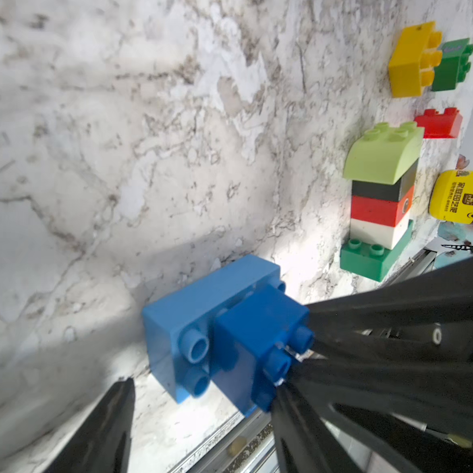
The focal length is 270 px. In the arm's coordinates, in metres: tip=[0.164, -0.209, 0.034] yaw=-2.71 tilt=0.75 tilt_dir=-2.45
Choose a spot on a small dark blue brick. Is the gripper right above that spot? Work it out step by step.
Small dark blue brick: pixel (257, 344)
Where the gripper would land: (194, 387)
Error right in the picture ≈ 0.012 m
Error up in the picture ≈ 0.021 m
Picture right, in the arm's axes = (cos(yaw), sin(yaw)) = (cos(-2.71), sin(-2.71)) = (-0.908, -0.418)
Picture up, in the arm's axes = (-sin(yaw), cos(yaw)) = (0.418, -0.908)
Move = error right × picture right + error up × picture up = 0.012 × (-0.908, -0.418) + 0.021 × (0.418, -0.908) = (-0.002, -0.024) m
Goal = tip + move = (0.164, -0.209) + (-0.002, -0.024) = (0.162, -0.233) m
Distance to move = √((-0.002)² + (-0.024)²) = 0.024 m
Lined up (within 0.02 m)? 0.024 ≥ 0.02, so no
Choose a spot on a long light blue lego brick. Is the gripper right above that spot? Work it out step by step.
Long light blue lego brick: pixel (186, 323)
Where the gripper would land: (194, 387)
Error right in the picture ≈ -0.001 m
Error up in the picture ≈ 0.025 m
Picture right, in the arm's axes = (cos(yaw), sin(yaw)) = (cos(-2.71), sin(-2.71)) = (-0.908, -0.418)
Picture up, in the arm's axes = (-sin(yaw), cos(yaw)) = (0.418, -0.908)
Move = error right × picture right + error up × picture up = -0.001 × (-0.908, -0.418) + 0.025 × (0.418, -0.908) = (0.011, -0.022) m
Goal = tip + move = (0.164, -0.209) + (0.011, -0.022) = (0.175, -0.231) m
Distance to move = √(0.011² + (-0.022)²) = 0.025 m
Lined up (within 0.02 m)? 0.025 ≥ 0.02, so no
